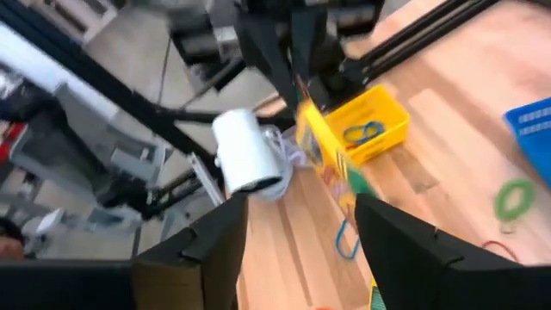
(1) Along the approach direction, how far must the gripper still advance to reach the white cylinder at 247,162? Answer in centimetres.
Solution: 37.4 cm
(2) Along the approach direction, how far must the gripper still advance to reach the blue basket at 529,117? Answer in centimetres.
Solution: 27.8 cm
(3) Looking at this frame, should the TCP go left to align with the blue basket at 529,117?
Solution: no
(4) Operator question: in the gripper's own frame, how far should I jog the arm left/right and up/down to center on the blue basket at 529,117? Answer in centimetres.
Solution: right 33.5 cm, then down 2.8 cm
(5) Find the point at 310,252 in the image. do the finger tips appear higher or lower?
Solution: higher
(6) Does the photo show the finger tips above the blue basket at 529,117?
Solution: no
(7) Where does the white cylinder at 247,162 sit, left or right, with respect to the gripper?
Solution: left
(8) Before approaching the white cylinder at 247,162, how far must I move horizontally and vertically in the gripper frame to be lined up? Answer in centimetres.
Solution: left 6.2 cm, then down 13.3 cm
